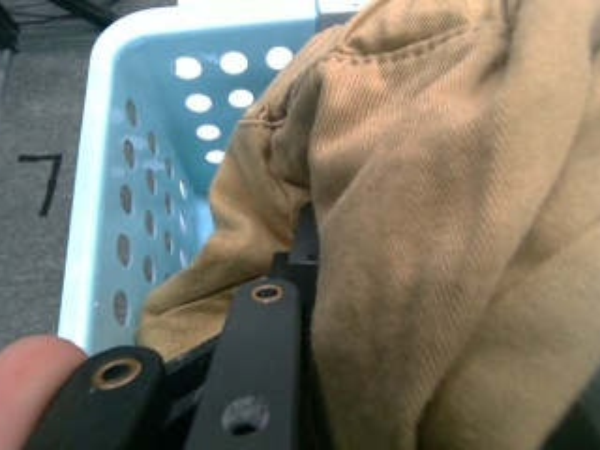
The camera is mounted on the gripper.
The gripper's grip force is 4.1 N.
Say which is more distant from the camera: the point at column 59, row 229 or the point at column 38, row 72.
Probably the point at column 38, row 72.

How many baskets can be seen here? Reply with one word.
One

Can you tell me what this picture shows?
A black gripper is holding a piece of tan fabric over a light blue plastic basket with round holes, with a fingertip at the lower left.

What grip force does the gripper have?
4.1 N

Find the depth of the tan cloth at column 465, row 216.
5.7 cm, roughly.

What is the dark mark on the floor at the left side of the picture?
It looks like a bent strip of black tape on the grey floor.

